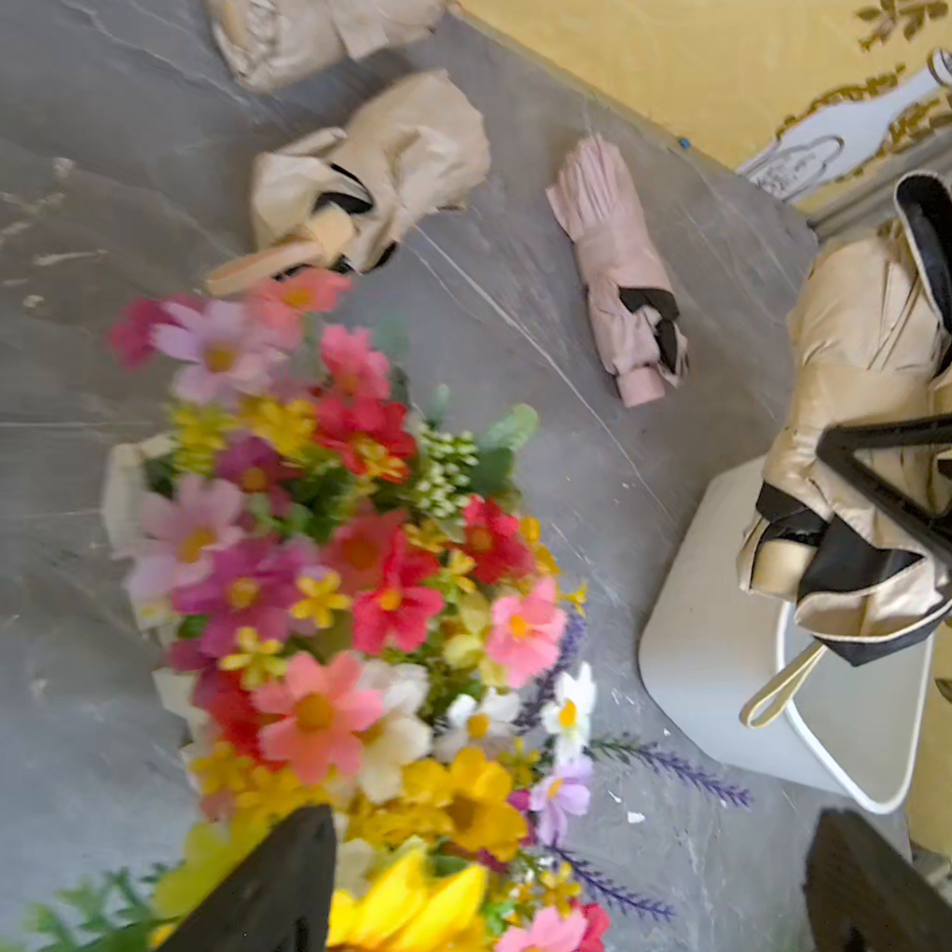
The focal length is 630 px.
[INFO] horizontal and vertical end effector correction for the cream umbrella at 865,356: Right 140 millimeters and up 9 millimeters
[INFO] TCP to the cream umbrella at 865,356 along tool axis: 224 millimeters
